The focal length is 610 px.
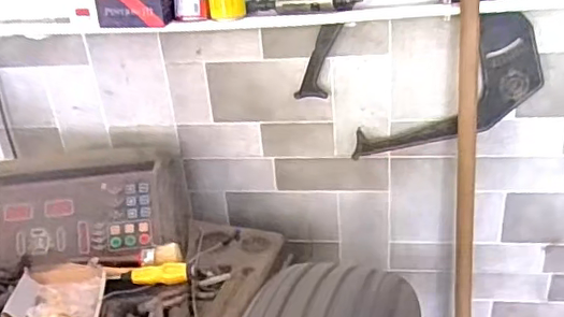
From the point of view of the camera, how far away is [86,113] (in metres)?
1.315

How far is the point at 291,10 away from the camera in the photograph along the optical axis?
1.127m

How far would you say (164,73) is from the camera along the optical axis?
122.4 cm

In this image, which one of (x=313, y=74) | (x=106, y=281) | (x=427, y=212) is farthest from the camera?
(x=427, y=212)

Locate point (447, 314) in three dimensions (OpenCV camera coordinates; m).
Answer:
(0.386, 0.363, 1.408)

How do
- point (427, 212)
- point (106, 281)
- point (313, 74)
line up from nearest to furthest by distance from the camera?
1. point (106, 281)
2. point (313, 74)
3. point (427, 212)

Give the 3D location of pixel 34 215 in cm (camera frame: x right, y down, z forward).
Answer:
(-46.3, 10.7, 114.9)

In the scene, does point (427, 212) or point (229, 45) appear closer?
point (229, 45)

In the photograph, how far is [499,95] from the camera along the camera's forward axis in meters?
1.149

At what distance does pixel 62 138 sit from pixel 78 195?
9.14 inches

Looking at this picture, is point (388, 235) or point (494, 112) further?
point (388, 235)

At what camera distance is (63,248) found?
1154 millimetres

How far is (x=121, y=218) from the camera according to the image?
1.162 metres

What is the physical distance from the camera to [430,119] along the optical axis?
1.193m

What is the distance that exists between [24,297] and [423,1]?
2.833 feet

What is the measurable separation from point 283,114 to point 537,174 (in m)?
0.529

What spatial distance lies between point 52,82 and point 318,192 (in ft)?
1.985

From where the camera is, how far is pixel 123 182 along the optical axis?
1181mm

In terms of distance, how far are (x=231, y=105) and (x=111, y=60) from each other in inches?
10.17

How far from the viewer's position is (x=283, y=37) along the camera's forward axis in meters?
1.159

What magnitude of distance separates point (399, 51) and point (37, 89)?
750mm

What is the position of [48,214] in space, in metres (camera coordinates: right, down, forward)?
(-0.439, 0.106, 1.155)

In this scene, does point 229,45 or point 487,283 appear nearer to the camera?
point 229,45
